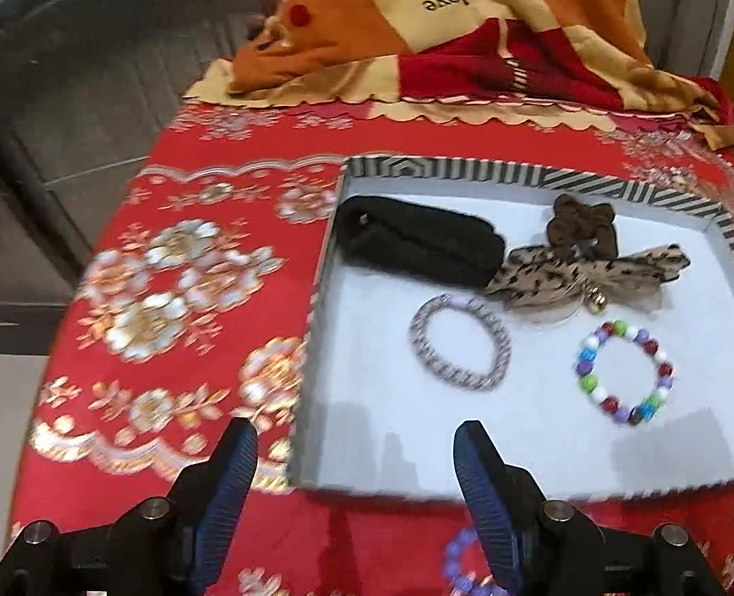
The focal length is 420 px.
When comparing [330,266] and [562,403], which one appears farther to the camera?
[330,266]

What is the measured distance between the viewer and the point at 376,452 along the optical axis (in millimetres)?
205

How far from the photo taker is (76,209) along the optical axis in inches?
36.44

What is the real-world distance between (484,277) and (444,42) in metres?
0.36

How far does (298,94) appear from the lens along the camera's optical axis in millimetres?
429

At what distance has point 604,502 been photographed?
178 mm

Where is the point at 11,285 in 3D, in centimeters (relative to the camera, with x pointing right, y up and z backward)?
(-125.4, 7.5, -108.7)

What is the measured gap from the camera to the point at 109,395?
0.760 ft

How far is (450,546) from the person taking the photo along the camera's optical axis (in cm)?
17.0

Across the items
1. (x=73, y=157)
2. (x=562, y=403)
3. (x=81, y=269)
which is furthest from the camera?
(x=81, y=269)

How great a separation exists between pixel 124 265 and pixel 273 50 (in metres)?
0.34

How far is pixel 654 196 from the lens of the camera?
0.913 feet

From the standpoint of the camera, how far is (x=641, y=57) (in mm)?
416

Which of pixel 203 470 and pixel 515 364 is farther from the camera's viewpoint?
pixel 515 364

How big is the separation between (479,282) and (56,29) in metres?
0.90

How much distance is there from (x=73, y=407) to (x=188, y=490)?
21.4cm

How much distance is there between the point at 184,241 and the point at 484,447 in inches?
11.33

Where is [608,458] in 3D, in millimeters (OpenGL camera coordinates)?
(135, -86, -191)

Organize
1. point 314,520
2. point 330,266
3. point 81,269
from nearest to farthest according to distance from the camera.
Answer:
point 314,520
point 330,266
point 81,269

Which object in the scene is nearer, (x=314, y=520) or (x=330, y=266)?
(x=314, y=520)

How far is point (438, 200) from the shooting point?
1.027ft

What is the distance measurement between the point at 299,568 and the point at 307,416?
0.08m

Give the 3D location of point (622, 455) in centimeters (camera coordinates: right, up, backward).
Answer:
(14.4, -8.5, -19.1)
